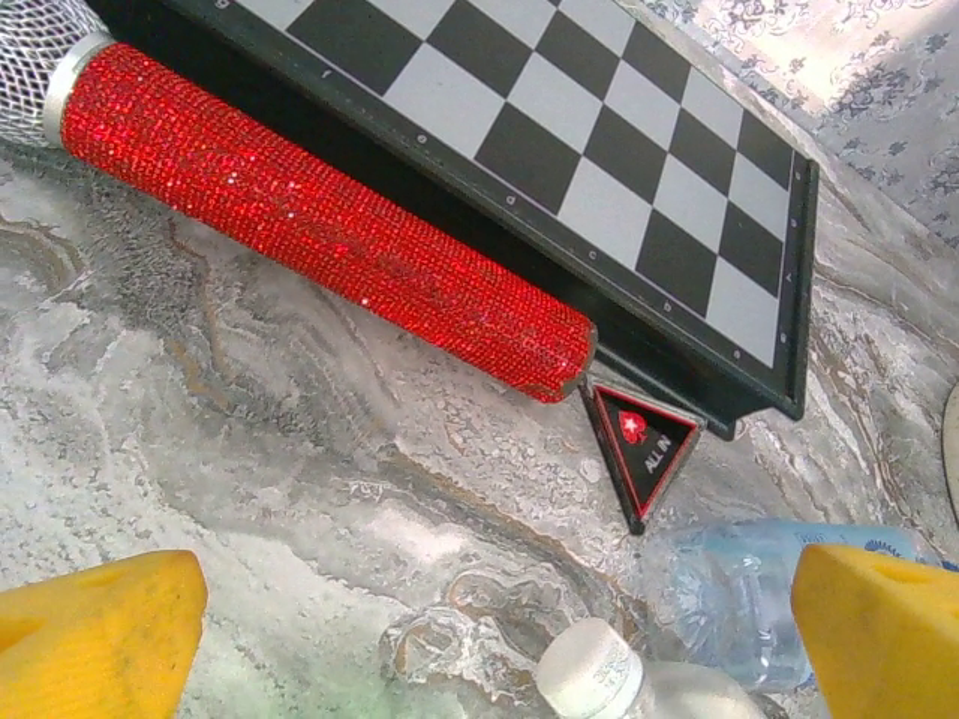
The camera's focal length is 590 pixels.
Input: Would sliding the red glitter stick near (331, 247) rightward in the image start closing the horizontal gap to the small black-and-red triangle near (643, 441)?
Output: yes
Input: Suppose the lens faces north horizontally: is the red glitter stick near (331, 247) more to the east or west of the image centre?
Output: west
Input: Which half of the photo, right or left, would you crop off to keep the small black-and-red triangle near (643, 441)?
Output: left
